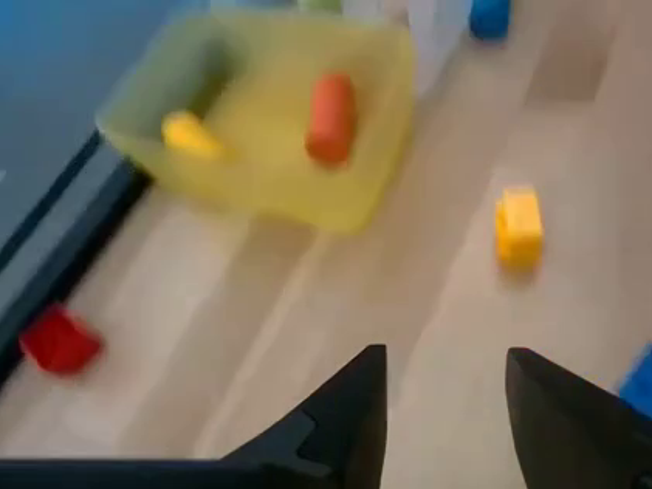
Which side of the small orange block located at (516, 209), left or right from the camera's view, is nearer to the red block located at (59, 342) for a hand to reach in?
left
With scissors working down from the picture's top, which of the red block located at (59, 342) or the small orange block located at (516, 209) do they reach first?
the small orange block
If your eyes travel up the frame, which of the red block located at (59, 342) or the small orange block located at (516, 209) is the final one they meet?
the small orange block
